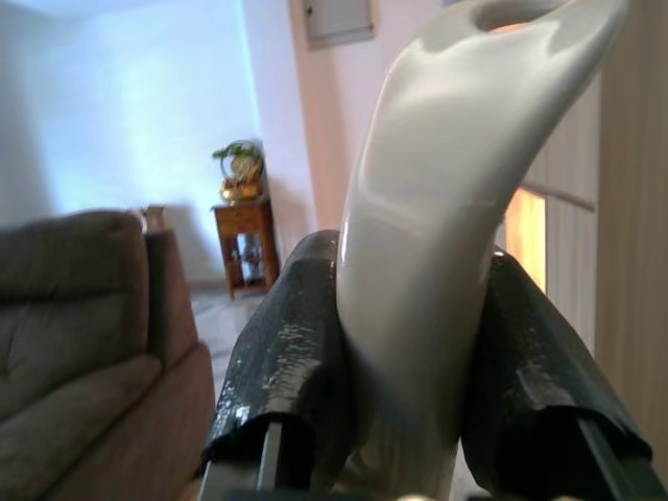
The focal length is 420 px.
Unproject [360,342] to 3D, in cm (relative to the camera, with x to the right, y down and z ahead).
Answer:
(0.4, 1.4, 6.1)

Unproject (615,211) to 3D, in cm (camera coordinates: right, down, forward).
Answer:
(61.9, -7.0, 93.0)

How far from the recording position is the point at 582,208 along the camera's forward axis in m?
1.014

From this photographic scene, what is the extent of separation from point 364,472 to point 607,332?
1.147 metres

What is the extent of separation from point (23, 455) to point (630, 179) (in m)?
1.372

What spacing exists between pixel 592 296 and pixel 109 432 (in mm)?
1147

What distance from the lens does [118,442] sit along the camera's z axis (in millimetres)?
938

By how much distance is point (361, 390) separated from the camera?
6.4cm

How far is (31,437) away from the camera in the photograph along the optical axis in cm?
85.2

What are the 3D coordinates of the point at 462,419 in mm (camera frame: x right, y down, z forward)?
(20, 28, 66)

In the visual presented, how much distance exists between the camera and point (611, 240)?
0.946 meters

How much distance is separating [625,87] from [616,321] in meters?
0.526

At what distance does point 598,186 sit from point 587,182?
6.3 cm

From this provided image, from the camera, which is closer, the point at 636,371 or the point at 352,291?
the point at 352,291

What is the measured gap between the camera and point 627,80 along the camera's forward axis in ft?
2.871

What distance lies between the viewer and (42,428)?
870mm

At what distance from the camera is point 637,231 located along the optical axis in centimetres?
92.9

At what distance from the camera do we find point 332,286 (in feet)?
0.222

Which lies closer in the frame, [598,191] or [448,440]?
[448,440]

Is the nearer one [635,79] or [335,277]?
[335,277]
